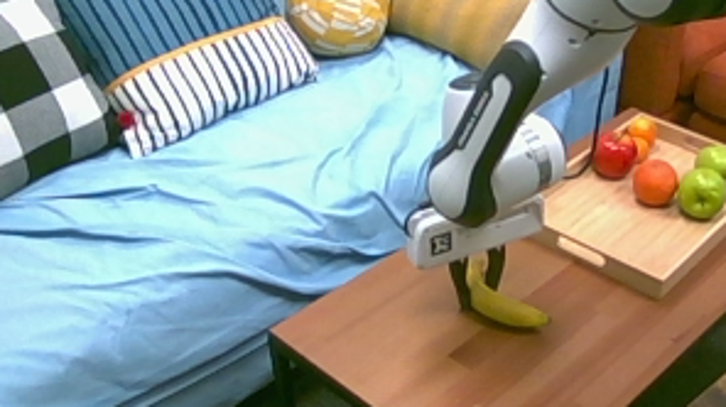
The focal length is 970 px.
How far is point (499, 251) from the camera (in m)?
1.347
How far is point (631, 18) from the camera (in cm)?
96.3
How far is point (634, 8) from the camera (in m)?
0.953
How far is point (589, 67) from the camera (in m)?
1.008
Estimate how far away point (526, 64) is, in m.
0.993
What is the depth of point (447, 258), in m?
1.300
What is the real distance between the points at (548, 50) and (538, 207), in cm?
37.1
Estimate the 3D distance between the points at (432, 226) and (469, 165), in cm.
19.7
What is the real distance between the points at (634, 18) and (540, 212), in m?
0.418
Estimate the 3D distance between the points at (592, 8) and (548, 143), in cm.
23.5
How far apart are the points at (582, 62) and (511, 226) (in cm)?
37.7
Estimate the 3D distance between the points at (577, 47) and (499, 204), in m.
0.215
